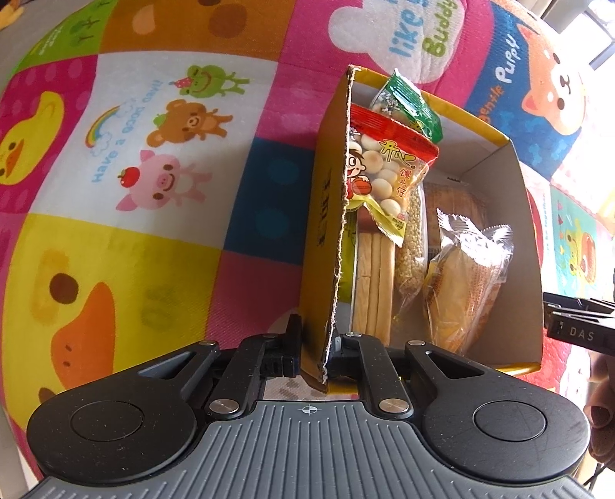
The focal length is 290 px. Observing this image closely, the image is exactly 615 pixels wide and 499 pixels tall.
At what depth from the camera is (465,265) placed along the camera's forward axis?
0.144 metres

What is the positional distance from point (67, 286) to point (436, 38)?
1.224 ft

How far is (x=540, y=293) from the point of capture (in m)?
0.141

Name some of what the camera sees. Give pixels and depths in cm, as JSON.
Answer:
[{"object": "wrapped cake", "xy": [461, 292], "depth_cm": 14.1}, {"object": "green packet", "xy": [412, 104], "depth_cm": 16.4}, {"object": "yellow cardboard box", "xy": [511, 215], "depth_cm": 17.1}]

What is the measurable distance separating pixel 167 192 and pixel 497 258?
0.223 metres

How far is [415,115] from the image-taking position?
6.53 inches

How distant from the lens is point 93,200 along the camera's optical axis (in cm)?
17.1

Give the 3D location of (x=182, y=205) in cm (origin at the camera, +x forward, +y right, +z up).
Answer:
(18.4, -8.7, 3.4)

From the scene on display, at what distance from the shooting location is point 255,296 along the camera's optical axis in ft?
0.586

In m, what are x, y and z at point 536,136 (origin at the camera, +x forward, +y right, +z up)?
(0.255, 0.290, 0.149)

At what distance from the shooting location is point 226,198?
193mm

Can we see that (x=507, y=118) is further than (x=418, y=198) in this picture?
Yes

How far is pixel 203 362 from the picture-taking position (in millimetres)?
75

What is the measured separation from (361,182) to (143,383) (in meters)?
0.143

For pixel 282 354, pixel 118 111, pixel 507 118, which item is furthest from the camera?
pixel 507 118

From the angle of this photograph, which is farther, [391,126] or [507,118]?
[507,118]

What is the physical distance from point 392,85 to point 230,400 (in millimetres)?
188

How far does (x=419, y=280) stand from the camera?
0.496ft
